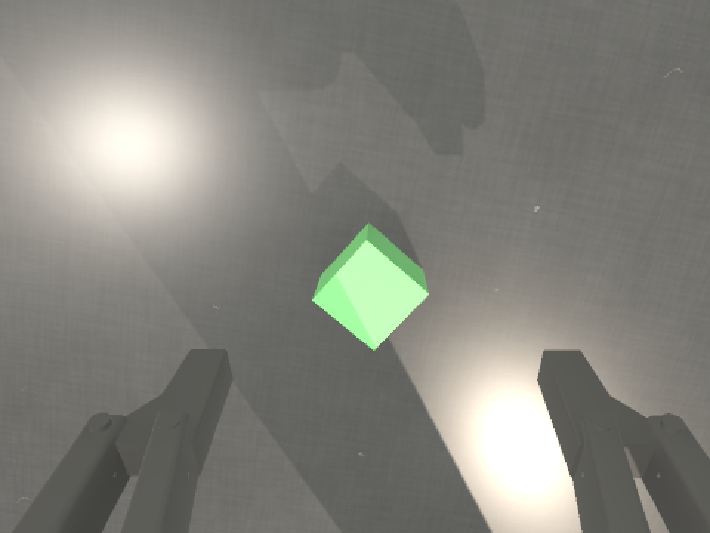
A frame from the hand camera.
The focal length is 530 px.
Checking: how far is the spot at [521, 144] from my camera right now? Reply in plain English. Estimated at 18.7cm.
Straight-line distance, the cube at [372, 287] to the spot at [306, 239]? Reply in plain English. About 3.9cm.
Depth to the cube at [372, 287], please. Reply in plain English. Roughly 17.6cm from the viewpoint.
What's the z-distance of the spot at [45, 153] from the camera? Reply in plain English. 19.7cm, roughly.
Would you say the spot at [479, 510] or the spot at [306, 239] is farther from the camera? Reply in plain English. The spot at [479, 510] sits farther back.
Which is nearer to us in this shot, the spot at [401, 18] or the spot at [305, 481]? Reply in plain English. The spot at [401, 18] is in front.
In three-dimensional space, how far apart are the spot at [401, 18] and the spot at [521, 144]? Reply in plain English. About 6.0cm, straight-line.
